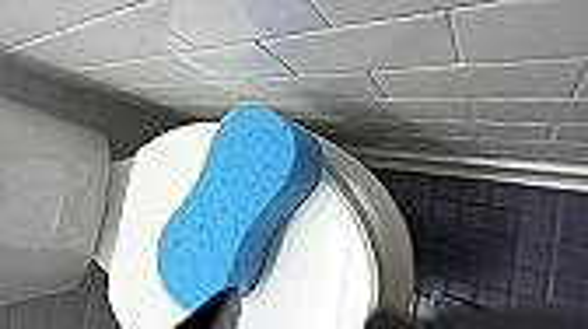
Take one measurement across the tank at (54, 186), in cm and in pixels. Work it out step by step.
Actual span: about 34.5 cm
Edge pixels: (54, 117), (54, 292)
Span in the image = 292 - 117 = 175 px
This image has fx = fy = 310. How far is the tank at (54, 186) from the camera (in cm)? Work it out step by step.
Depth = focal length * actual span / span in the image = 310 * 34.5 / 175 = 61.1 cm
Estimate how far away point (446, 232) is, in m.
0.648
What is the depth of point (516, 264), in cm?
57.2
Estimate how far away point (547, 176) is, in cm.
54.9
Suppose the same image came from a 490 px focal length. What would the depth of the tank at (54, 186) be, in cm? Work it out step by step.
Depth = focal length * actual span / span in the image = 490 * 34.5 / 175 = 96.6 cm
